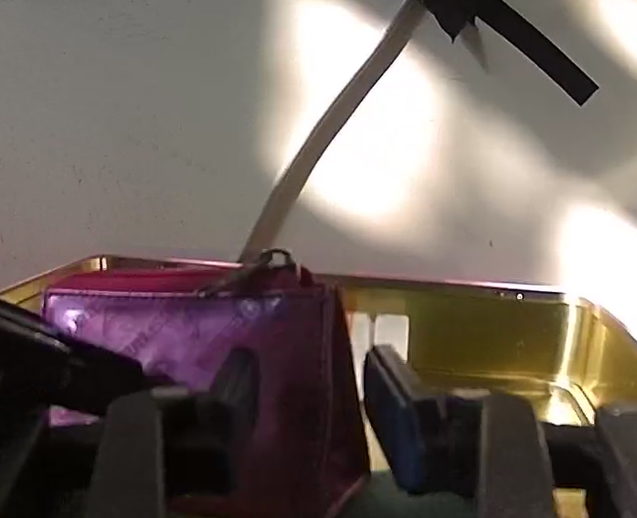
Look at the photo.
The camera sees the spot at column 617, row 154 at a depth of 16.8 in.
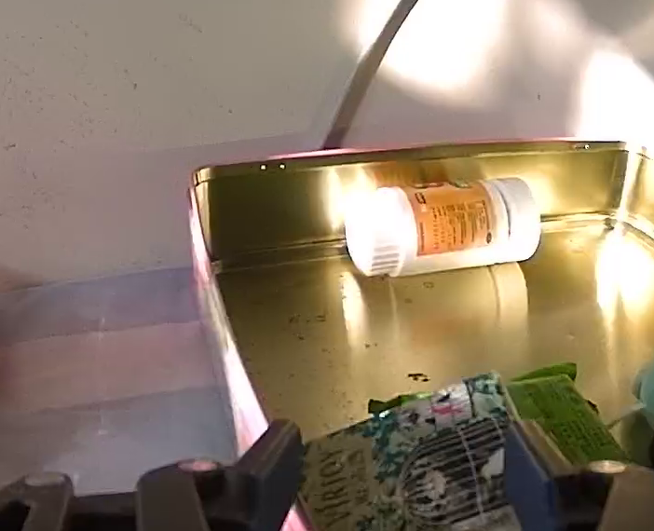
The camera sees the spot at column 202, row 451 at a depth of 10.9 in.
